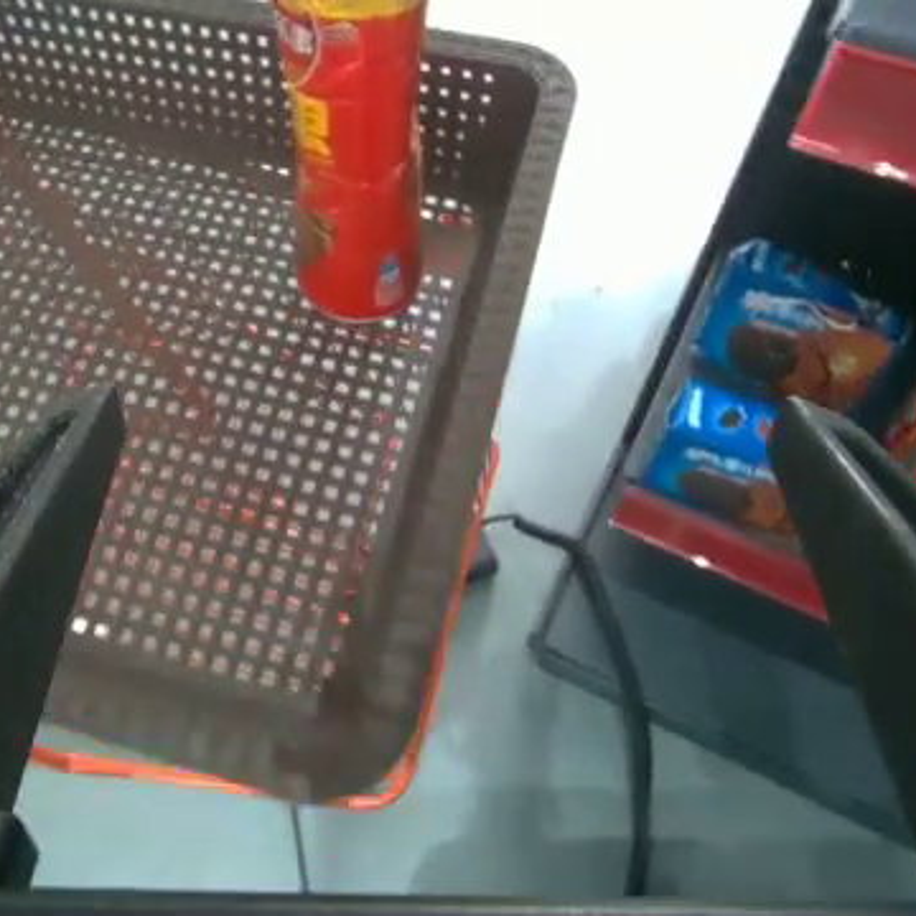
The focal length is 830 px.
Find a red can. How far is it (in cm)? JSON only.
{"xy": [347, 39], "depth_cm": 26.4}
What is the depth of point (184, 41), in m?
0.43
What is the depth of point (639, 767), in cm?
104.0
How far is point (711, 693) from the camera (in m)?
1.02
